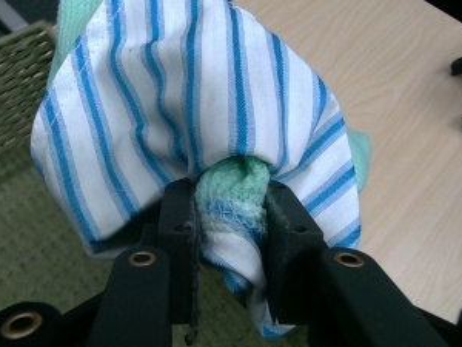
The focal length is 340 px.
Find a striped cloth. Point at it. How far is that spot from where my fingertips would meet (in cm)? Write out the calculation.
Where the fingertips would meet: pixel (224, 207), depth ≈ 11.4 cm
Striped cloth: pixel (182, 90), depth ≈ 9.4 cm
Ahead = object depth − fingertip depth = 9.4 − 11.4 = -2.0 cm
Right of the fingertips ≈ -1.3 cm
Down from the fingertips ≈ -3.4 cm
Distance = √(ahead² + right² + down²) = √((-2.0)² + (-1.3)² + (-3.4)²) = 4.2 cm
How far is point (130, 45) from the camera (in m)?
0.10
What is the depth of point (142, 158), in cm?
10.9
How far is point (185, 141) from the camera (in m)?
0.10
